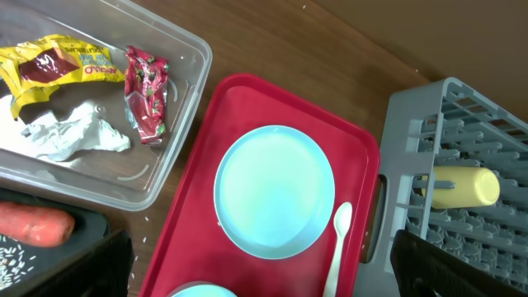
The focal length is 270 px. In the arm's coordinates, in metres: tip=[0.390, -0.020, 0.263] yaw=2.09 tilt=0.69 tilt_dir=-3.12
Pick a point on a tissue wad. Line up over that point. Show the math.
Tissue wad: pixel (70, 135)
Where the gripper would land: (187, 200)
Error right in the picture ≈ -0.128 m
Error up in the picture ≈ 0.071 m
Picture right, in the arm's axes = (cos(yaw), sin(yaw)) = (cos(2.09), sin(2.09)) = (-0.496, 0.868)
Picture up, in the arm's axes = (-sin(yaw), cos(yaw)) = (-0.868, -0.496)
Move = error right × picture right + error up × picture up = -0.128 × (-0.496, 0.868) + 0.071 × (-0.868, -0.496) = (0.002, -0.146) m
Goal = tip + move = (0.390, -0.020) + (0.002, -0.146) = (0.392, -0.166) m
Distance to move = √(0.002² + (-0.146)²) = 0.146 m
Already lined up (within 0.02 m)? 0.146 ≥ 0.02, so no
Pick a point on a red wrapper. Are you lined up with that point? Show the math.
Red wrapper: pixel (148, 94)
Where the gripper would land: (187, 200)
Error right in the picture ≈ -0.055 m
Error up in the picture ≈ 0.129 m
Picture right, in the arm's axes = (cos(yaw), sin(yaw)) = (cos(2.09), sin(2.09)) = (-0.496, 0.868)
Picture up, in the arm's axes = (-sin(yaw), cos(yaw)) = (-0.868, -0.496)
Move = error right × picture right + error up × picture up = -0.055 × (-0.496, 0.868) + 0.129 × (-0.868, -0.496) = (-0.085, -0.112) m
Goal = tip + move = (0.390, -0.020) + (-0.085, -0.112) = (0.305, -0.132) m
Distance to move = √((-0.085)² + (-0.112)²) = 0.141 m
Lined up (within 0.02 m)? 0.141 ≥ 0.02, so no
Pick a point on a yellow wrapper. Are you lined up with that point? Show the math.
Yellow wrapper: pixel (57, 67)
Where the gripper would land: (187, 200)
Error right in the picture ≈ -0.140 m
Error up in the picture ≈ 0.136 m
Picture right, in the arm's axes = (cos(yaw), sin(yaw)) = (cos(2.09), sin(2.09)) = (-0.496, 0.868)
Picture up, in the arm's axes = (-sin(yaw), cos(yaw)) = (-0.868, -0.496)
Move = error right × picture right + error up × picture up = -0.140 × (-0.496, 0.868) + 0.136 × (-0.868, -0.496) = (-0.049, -0.189) m
Goal = tip + move = (0.390, -0.020) + (-0.049, -0.189) = (0.341, -0.209) m
Distance to move = √((-0.049)² + (-0.189)²) = 0.195 m
Lined up (within 0.02 m)? 0.195 ≥ 0.02, so no
